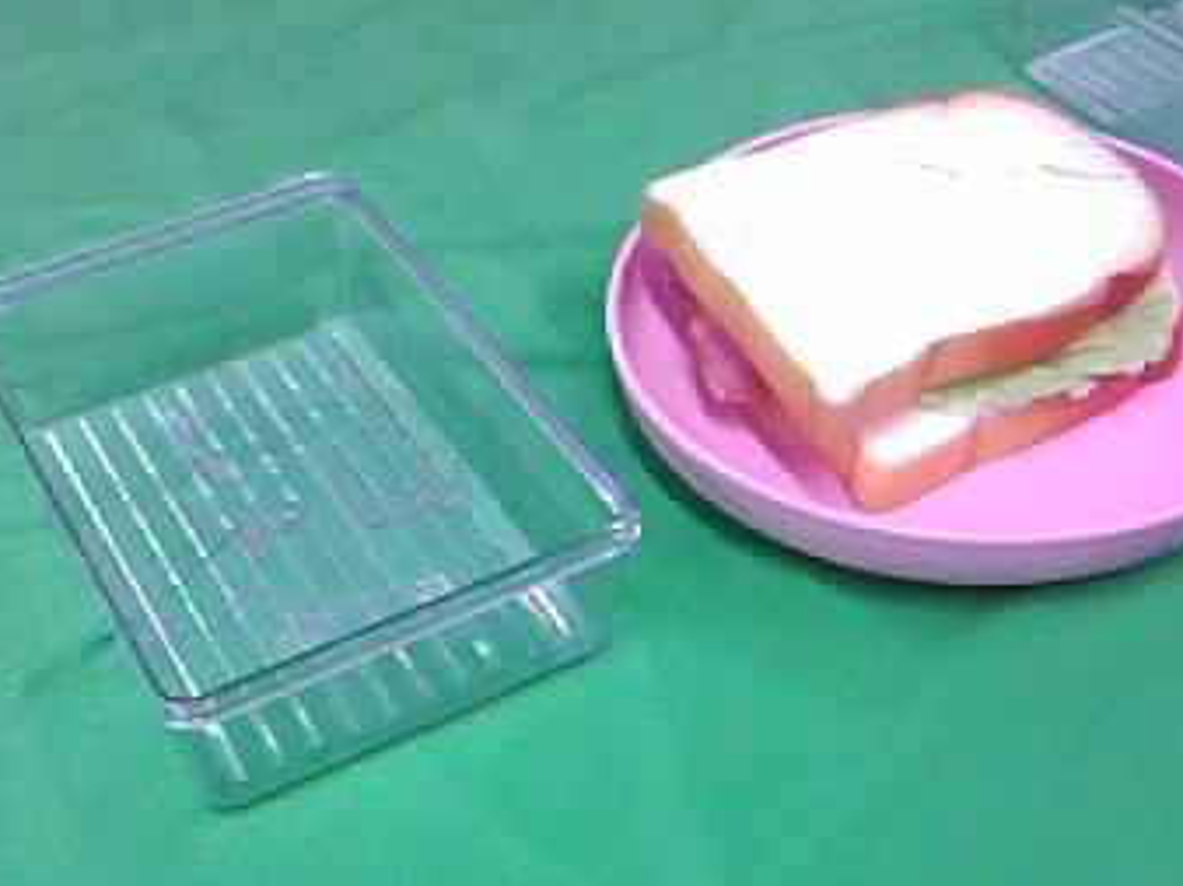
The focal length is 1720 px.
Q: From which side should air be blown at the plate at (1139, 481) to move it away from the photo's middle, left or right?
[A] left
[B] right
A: [A] left
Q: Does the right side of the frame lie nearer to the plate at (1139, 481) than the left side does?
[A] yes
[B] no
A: [A] yes
